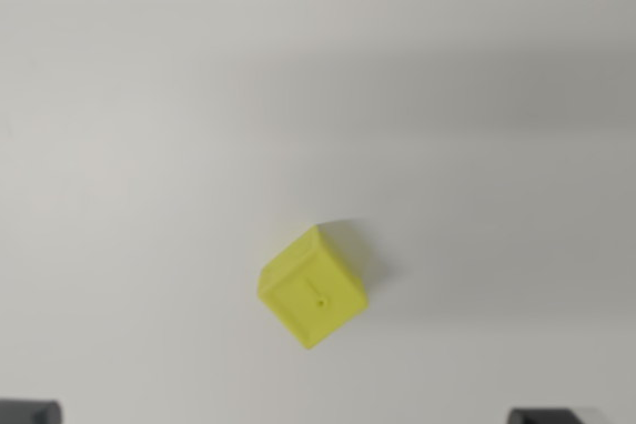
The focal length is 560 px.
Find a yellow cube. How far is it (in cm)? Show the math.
Pixel: (314, 293)
Endpoints: (277, 316), (344, 263)
Size in pixels = sqrt((344 - 277)^2 + (316 - 263)^2) = 85 px
Real size: about 5.6 cm
Depth = focal length * real size / size in pixels = 560 * 5.6 / 85 = 36.9 cm
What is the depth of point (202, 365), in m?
0.434
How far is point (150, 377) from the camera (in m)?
0.436
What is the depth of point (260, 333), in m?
0.427
